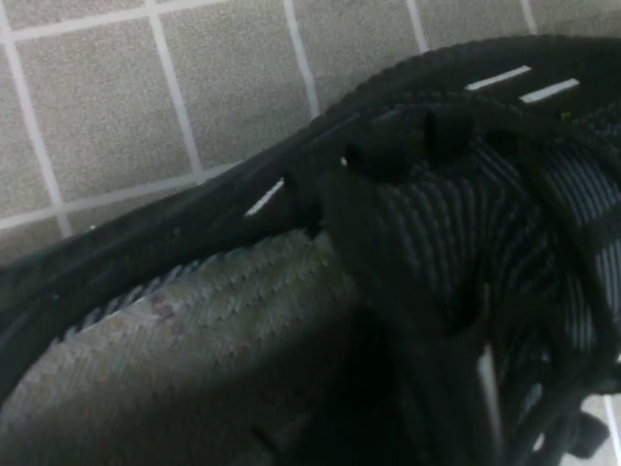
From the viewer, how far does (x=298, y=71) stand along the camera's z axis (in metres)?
0.177

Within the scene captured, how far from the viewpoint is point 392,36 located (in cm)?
18.4

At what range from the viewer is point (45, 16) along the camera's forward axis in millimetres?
159

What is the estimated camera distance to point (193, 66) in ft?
0.556

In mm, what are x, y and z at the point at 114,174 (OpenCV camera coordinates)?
(-53, -18, 165)

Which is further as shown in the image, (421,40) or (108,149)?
(421,40)

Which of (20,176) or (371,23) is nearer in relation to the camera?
(20,176)

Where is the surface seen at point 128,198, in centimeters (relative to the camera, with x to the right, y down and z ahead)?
(-4.9, -1.2, 16.7)

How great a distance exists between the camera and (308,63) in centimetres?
17.8

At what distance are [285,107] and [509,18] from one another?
3.21 inches

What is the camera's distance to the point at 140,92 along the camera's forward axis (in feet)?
0.546

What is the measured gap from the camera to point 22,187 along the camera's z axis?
160 millimetres

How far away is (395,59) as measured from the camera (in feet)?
0.602

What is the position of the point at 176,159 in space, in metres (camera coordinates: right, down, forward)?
(-0.036, -0.023, 0.169)

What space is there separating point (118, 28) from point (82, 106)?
2.4 centimetres

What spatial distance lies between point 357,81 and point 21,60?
0.095 metres

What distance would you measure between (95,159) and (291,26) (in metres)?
0.070

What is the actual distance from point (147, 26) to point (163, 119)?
0.085 ft

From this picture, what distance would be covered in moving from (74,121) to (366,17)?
0.092m

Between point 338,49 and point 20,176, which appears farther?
point 338,49

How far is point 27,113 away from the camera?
159 millimetres
